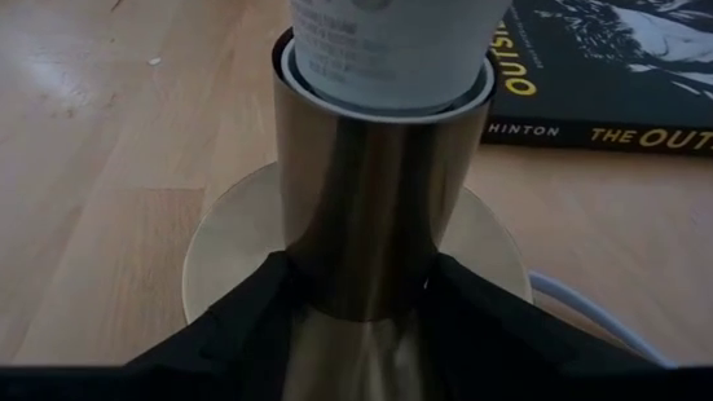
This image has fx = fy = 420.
Q1. Tell me how far the end effector's fingertips are from the brushed-metal socket tube at 370,206.
A1. 39 millimetres

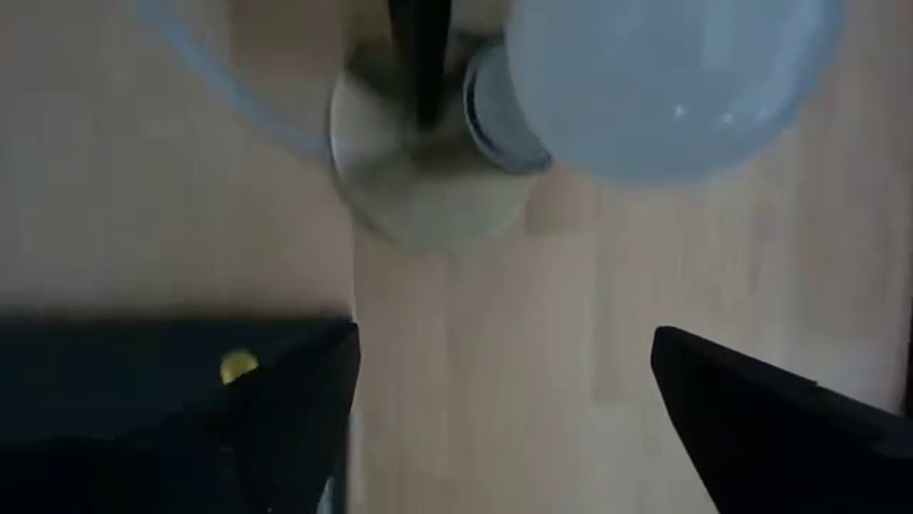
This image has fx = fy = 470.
Q2. Tell me how far the end effector's fingertips are from the disc at 427,170.
A2. 117 millimetres

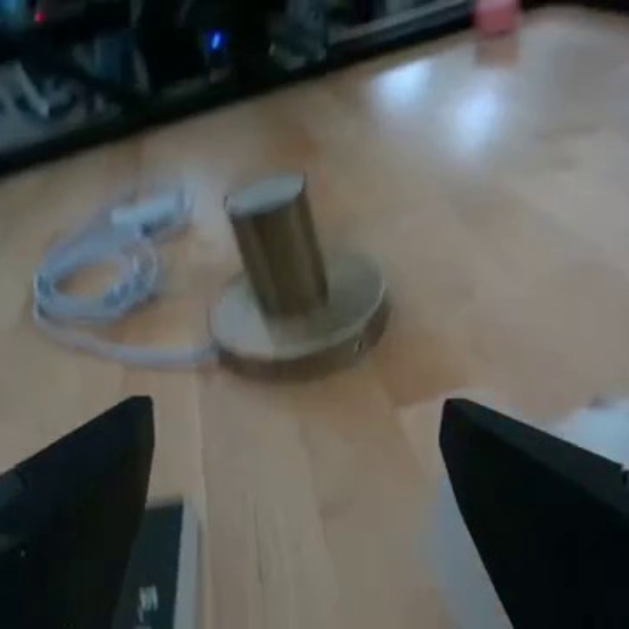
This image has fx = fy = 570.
Q3. Tell me how far the end effector's fingertips are from the socket at 294,287.
A3. 173 millimetres

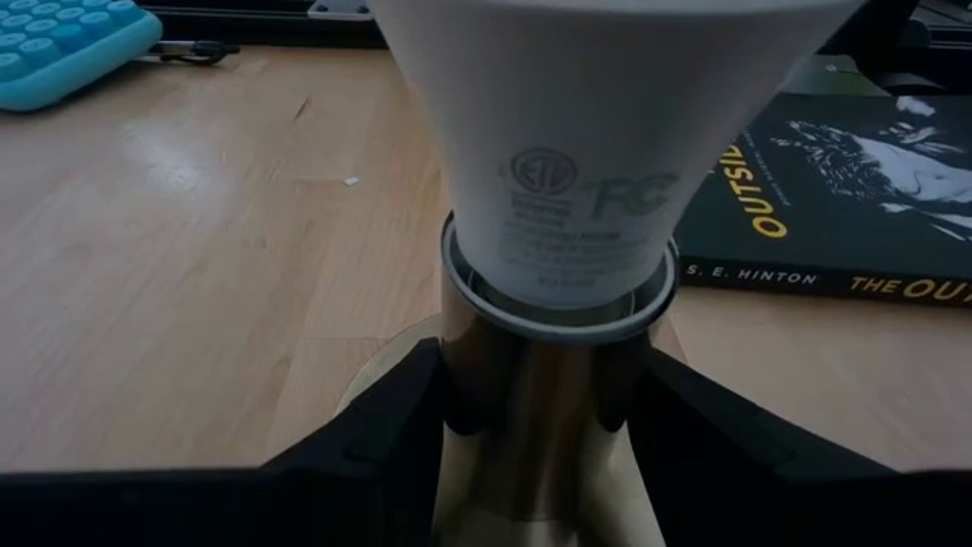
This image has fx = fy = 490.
Q4. Tell me how far the end effector's fingertips are from the socket at 539,442.
A4. 24 millimetres

